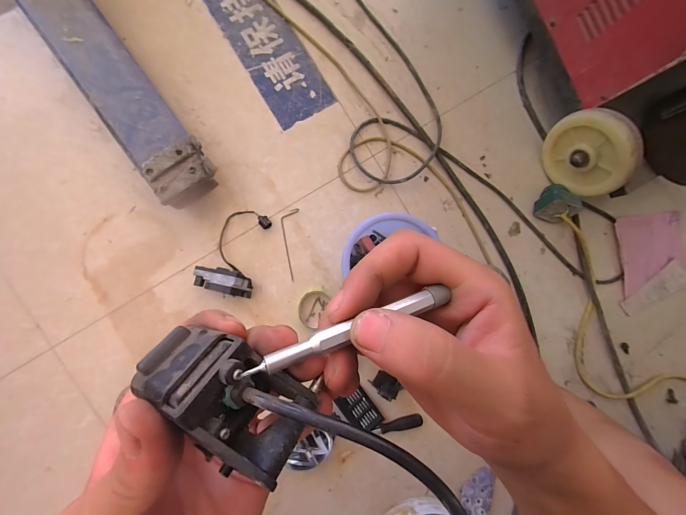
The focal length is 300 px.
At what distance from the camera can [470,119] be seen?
0.75 m

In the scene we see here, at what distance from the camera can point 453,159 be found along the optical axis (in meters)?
0.73

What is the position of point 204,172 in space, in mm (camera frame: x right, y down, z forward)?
(-262, -160, 568)

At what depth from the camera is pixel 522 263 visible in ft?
2.48

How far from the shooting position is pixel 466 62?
0.77 meters

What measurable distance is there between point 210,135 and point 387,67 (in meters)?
0.45

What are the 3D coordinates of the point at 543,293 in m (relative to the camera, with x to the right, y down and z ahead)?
(0.500, 0.090, 0.746)

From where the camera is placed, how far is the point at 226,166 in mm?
671

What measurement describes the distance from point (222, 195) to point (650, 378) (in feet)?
3.79

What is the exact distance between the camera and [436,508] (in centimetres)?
63.7

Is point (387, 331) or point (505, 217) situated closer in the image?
point (387, 331)

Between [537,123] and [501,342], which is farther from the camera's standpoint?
[537,123]

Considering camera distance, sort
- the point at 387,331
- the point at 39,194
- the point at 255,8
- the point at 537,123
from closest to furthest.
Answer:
the point at 387,331 → the point at 39,194 → the point at 255,8 → the point at 537,123

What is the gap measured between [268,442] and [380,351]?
4.8 cm

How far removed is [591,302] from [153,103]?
108.6 cm

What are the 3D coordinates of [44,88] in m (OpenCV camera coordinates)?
(-0.636, -0.361, 0.639)

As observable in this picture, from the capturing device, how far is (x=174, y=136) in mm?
582

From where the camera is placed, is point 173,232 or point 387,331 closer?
point 387,331

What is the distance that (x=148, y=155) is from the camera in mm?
576

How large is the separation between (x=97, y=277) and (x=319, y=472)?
641 millimetres

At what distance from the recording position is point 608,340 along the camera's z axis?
739 millimetres

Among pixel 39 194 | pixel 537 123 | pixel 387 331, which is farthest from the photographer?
pixel 537 123

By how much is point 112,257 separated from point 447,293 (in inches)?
29.20
